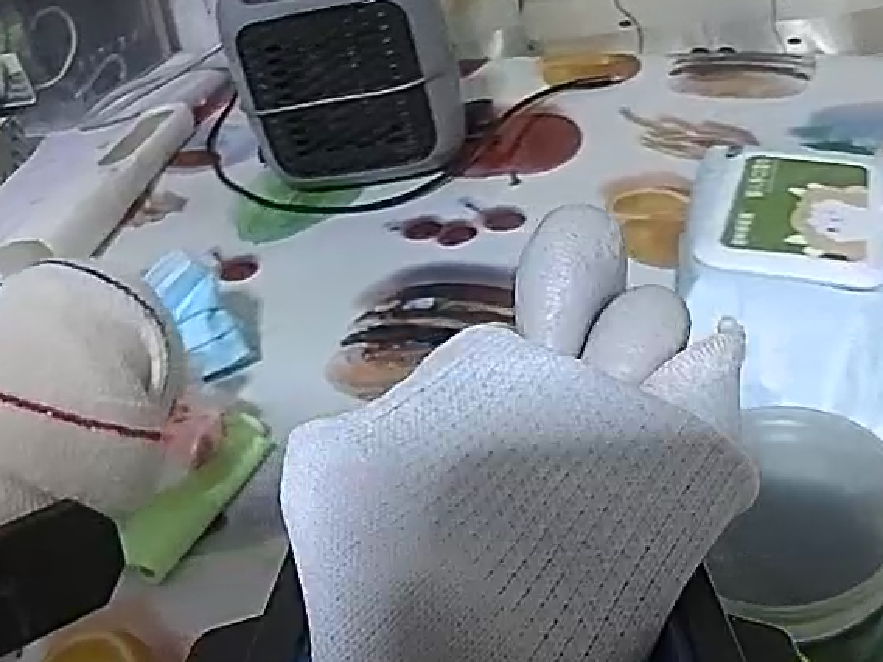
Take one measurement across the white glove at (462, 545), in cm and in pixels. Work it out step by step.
Real size ≈ 4.8 cm
Edges: (290, 439), (645, 659)
Size in pixels = √((645 − 290)² + (659 − 439)²) = 418 px
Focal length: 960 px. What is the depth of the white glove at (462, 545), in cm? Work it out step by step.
Depth = focal length × real size / size in pixels = 960 × 4.8 / 418 = 11.0 cm
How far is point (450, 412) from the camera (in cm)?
11.0
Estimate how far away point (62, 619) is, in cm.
13.5
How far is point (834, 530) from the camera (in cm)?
21.4
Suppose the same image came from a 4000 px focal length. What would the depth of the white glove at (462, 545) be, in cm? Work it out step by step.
Depth = focal length × real size / size in pixels = 4000 × 4.8 / 418 = 45.9 cm
